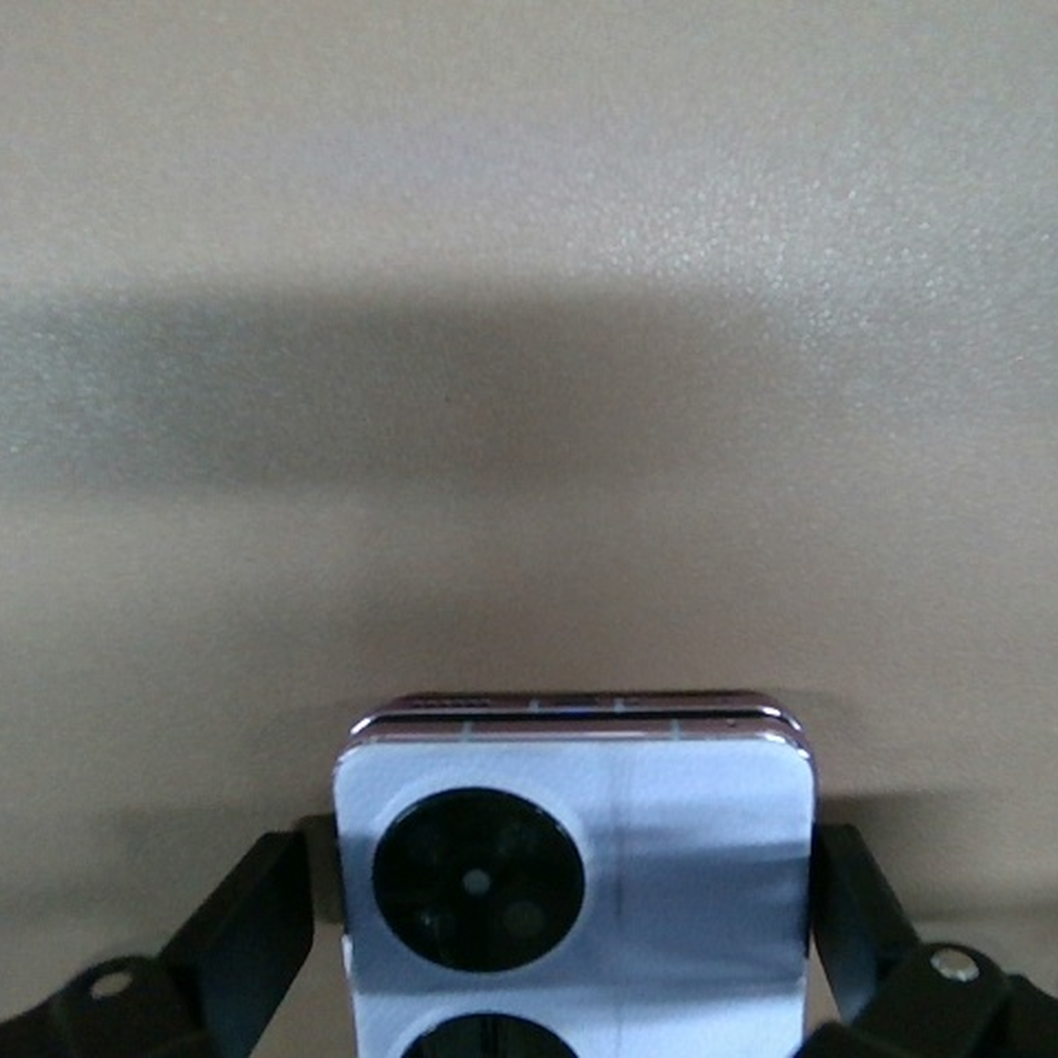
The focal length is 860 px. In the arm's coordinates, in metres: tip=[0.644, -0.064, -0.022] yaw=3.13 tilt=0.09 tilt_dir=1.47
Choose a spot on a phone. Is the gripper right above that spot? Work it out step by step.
Phone: at (576, 869)
Where the gripper would land: (562, 842)
Offset right in the image ≈ 0.005 m
Offset up in the image ≈ 0.013 m (measured in the arm's xy plane; from this camera angle, the point appears below the landing spot)
Image right, in the arm's axes = (cos(yaw), sin(yaw)) = (cos(3.13), sin(3.13)) = (-1.000, 0.012)
Image up, in the arm's axes = (-sin(yaw), cos(yaw)) = (-0.012, -1.000)
Move = offset right × image right + offset up × image up = 0.005 × (-1.000, 0.012) + 0.013 × (-0.012, -1.000) = (-0.005, -0.013) m
New position = tip + move = (0.644, -0.064) + (-0.005, -0.013) = (0.639, -0.077) m
Length of the move = √((-0.005)² + (-0.013)²) = 0.014 m
Lined up (within 0.02 m)? 0.014 < 0.02, so yes
